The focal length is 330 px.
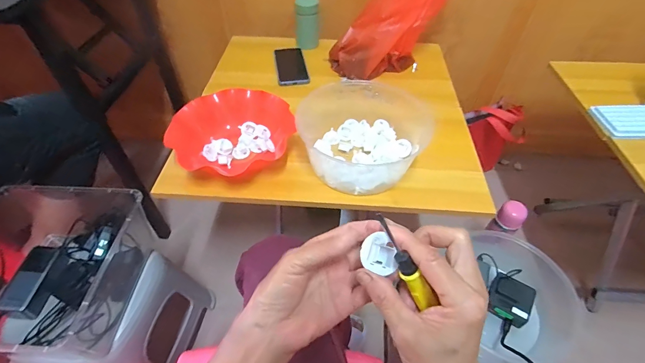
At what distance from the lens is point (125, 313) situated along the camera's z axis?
0.64 metres

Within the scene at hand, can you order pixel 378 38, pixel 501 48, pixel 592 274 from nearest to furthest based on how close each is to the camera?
pixel 378 38 → pixel 592 274 → pixel 501 48

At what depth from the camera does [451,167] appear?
622mm

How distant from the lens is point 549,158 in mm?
1253

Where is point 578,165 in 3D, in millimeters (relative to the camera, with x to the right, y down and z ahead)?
(925, -58, 1195)

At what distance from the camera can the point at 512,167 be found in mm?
1326

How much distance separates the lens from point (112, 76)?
812 mm

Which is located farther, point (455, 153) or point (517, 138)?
point (517, 138)

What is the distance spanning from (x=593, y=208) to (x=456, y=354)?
1.02m

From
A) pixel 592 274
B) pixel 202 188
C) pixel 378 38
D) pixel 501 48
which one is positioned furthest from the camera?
pixel 501 48

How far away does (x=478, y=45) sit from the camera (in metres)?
1.02

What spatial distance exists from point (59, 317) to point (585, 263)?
1.30 metres

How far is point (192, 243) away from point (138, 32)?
2.158ft

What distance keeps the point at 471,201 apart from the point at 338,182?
0.24 meters

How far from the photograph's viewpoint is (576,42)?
96.4 cm

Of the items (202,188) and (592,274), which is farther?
(592,274)

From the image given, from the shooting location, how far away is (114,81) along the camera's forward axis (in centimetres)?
81.7

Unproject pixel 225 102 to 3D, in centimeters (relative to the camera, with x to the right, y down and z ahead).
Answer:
(-19.7, -16.1, 67.2)

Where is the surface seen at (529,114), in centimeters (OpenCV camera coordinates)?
(76.7, -24.8, 122.7)

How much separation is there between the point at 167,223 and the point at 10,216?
0.39 meters

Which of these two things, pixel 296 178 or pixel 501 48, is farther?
pixel 501 48

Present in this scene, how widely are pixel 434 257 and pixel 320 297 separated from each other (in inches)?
4.01

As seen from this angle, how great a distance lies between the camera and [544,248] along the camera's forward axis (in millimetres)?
1109
